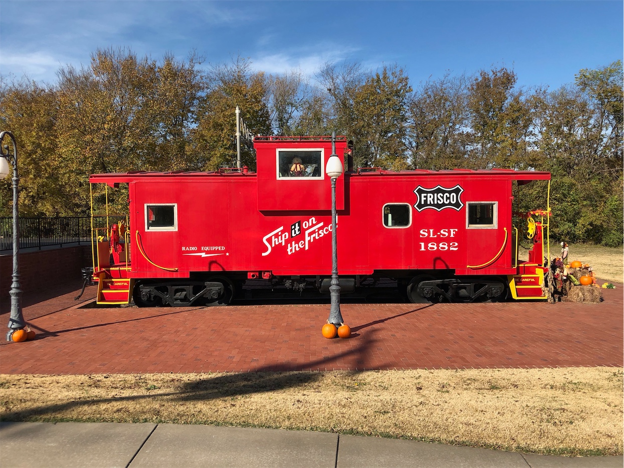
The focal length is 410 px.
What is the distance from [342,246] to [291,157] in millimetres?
2563

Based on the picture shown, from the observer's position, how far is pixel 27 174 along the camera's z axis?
73.5ft

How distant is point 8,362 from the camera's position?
6.86 m

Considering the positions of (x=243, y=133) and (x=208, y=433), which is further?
(x=243, y=133)

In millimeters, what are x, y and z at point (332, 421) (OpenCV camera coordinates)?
(231, 2154, 4766)

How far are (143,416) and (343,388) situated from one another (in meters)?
2.56

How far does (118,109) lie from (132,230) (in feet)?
42.9

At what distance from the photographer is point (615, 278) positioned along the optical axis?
51.1 ft

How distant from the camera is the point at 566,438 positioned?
4.41 metres

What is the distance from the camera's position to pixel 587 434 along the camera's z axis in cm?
449

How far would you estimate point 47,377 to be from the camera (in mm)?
6185

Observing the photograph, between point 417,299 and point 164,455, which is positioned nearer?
point 164,455

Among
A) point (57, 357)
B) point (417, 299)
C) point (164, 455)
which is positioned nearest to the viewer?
point (164, 455)

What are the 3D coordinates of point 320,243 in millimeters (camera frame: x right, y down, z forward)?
(206, 243, 10578)

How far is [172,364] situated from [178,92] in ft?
64.2

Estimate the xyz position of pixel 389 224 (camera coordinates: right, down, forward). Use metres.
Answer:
(2.00, -0.25, 10.63)

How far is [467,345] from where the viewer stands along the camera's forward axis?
7.69 meters

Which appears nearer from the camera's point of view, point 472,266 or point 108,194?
point 472,266

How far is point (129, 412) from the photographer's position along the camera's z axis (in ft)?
16.3

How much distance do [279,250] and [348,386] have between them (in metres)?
5.21

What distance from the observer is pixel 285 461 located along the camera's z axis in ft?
13.0

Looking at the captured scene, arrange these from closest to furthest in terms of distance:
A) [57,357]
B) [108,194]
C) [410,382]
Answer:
1. [410,382]
2. [57,357]
3. [108,194]

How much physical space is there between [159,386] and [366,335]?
13.5 ft
